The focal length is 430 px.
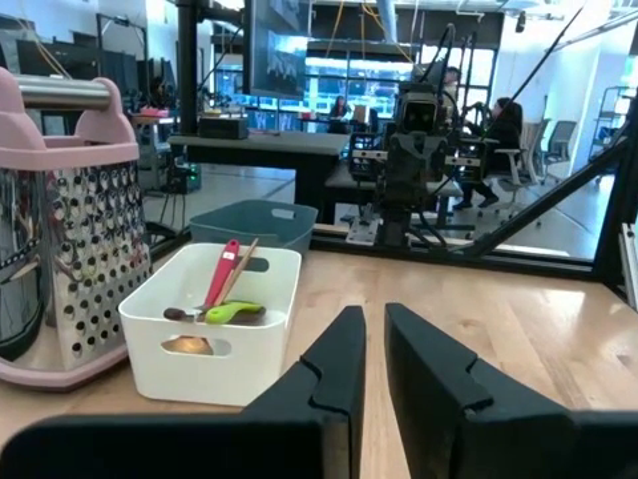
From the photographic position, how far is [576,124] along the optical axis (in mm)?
4293

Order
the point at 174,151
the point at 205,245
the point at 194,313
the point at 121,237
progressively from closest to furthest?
the point at 194,313, the point at 121,237, the point at 205,245, the point at 174,151

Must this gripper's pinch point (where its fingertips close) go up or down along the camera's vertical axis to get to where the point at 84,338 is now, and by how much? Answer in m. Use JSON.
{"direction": "down", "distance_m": 0.064}

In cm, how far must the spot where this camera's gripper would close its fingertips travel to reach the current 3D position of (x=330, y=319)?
42.6

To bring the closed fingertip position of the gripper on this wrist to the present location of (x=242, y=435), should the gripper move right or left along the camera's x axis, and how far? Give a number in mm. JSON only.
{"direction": "left", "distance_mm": 19}

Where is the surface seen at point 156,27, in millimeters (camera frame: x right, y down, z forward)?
(-1817, -2366, 4849)

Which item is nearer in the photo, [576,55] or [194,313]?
[194,313]

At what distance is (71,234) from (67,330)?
0.079 metres

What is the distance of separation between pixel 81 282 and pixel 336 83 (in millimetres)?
4257

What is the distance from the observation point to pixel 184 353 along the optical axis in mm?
349

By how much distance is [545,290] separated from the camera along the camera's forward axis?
2.158ft

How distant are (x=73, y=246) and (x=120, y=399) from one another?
0.442 ft

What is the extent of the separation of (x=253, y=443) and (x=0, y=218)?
0.391 m

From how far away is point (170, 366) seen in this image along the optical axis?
0.354 meters

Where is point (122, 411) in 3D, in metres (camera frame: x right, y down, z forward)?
(-0.161, 0.141, 0.353)

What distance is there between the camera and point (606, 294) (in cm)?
65.4

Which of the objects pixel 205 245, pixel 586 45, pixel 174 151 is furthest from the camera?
pixel 586 45

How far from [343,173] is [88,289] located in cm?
89.3

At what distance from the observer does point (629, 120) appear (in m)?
0.643

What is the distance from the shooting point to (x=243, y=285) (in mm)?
530

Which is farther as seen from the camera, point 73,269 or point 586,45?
point 586,45

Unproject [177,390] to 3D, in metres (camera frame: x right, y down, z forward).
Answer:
(-0.119, 0.127, 0.363)

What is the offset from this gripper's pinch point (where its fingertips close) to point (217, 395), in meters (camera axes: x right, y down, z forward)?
(-0.099, 0.111, 0.253)

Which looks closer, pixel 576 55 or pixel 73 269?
pixel 73 269

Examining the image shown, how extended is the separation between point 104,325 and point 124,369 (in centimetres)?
5.3

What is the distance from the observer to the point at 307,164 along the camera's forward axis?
1.133 m

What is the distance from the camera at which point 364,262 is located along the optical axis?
28.87 inches
